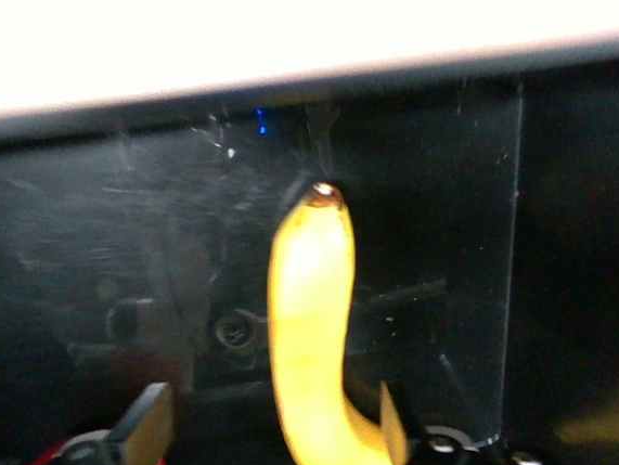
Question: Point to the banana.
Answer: (310,331)

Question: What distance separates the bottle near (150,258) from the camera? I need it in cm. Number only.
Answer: not in view

